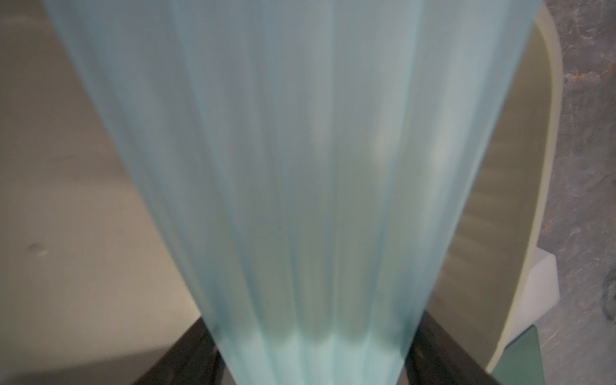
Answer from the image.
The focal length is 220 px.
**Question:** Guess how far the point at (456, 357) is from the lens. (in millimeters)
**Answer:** The distance from the camera to the point at (456, 357) is 63 mm.

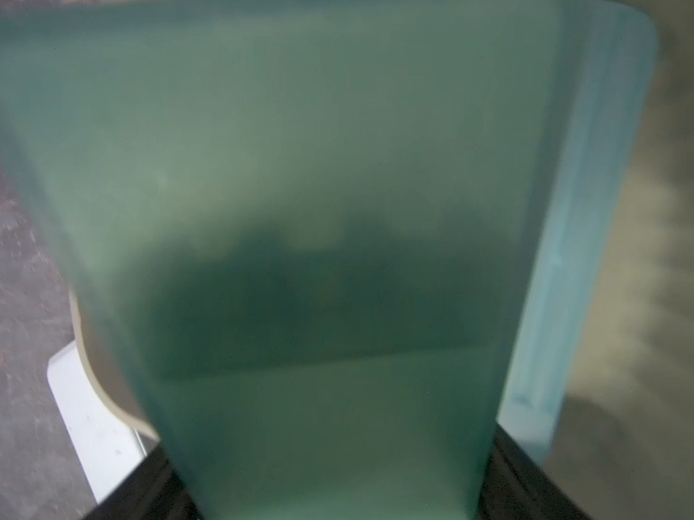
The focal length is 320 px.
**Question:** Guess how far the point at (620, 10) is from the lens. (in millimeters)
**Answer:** The distance from the camera to the point at (620, 10) is 150 mm.

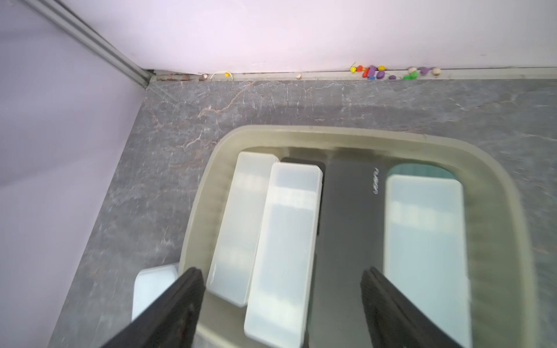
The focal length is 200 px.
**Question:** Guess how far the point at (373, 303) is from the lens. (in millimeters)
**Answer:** The distance from the camera to the point at (373, 303) is 83 mm.

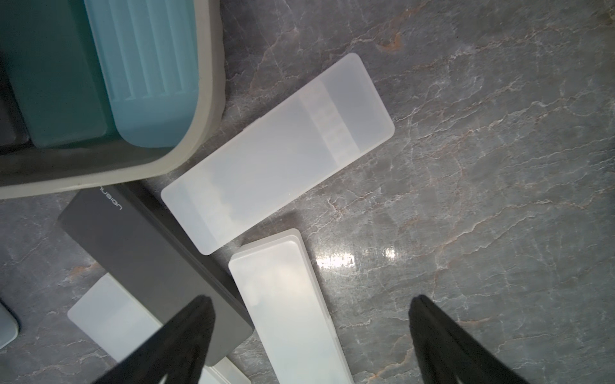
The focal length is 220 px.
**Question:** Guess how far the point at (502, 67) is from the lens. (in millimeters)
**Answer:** The distance from the camera to the point at (502, 67) is 179 mm.

